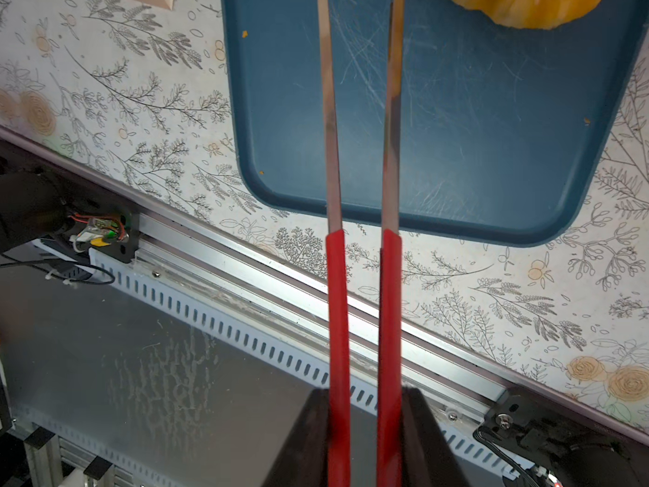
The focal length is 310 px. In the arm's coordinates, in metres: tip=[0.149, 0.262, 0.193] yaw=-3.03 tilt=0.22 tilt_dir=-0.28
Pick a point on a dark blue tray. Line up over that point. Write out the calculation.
Dark blue tray: at (511, 98)
Spot straight below the gripper: (360, 412)
Offset right in the image ≈ 0.068 m
Offset up in the image ≈ 0.084 m
Image right, in the arm's axes = (cos(yaw), sin(yaw)) = (cos(-3.03), sin(-3.03)) = (-0.994, -0.111)
Image up, in the arm's axes = (-sin(yaw), cos(yaw)) = (0.111, -0.994)
Move = offset right × image right + offset up × image up = 0.068 × (-0.994, -0.111) + 0.084 × (0.111, -0.994) = (-0.058, -0.091) m
Goal = tip + move = (0.149, 0.262) + (-0.058, -0.091) = (0.091, 0.171) m
Length of the move = √((-0.058)² + (-0.091)²) = 0.108 m
Lined up before the move (within 0.02 m)? 0.108 ≥ 0.02, so no
